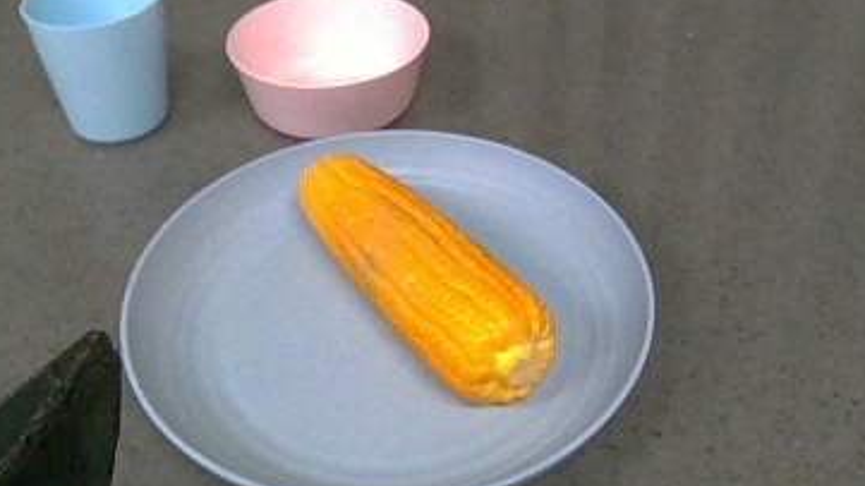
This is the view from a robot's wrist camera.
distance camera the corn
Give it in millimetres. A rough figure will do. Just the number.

376

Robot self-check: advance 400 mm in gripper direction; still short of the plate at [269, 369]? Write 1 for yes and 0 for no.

0

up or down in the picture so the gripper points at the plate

down

